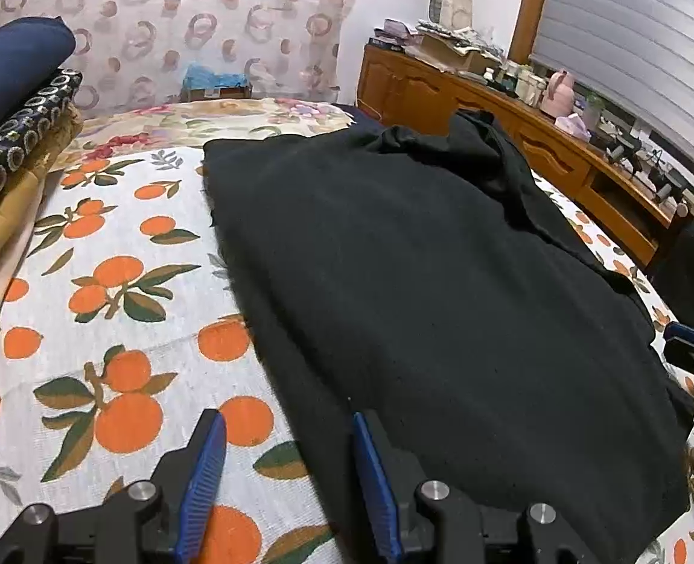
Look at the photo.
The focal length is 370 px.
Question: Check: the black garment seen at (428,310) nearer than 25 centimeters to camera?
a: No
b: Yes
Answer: b

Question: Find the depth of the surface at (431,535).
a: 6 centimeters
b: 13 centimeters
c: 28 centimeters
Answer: a

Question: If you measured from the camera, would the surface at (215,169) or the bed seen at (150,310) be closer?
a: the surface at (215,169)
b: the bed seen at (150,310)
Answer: b

